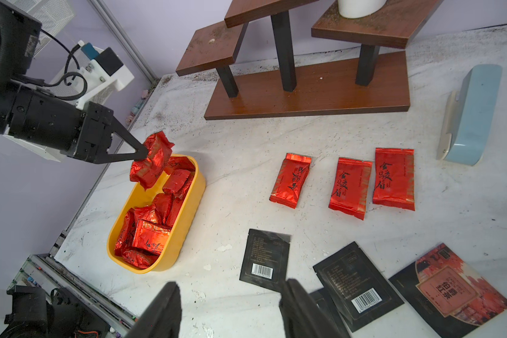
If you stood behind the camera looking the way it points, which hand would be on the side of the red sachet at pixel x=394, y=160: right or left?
right
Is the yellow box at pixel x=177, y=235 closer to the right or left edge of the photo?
left
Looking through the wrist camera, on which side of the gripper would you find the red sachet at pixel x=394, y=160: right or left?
right
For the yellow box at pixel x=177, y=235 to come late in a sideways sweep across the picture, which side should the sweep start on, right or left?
right
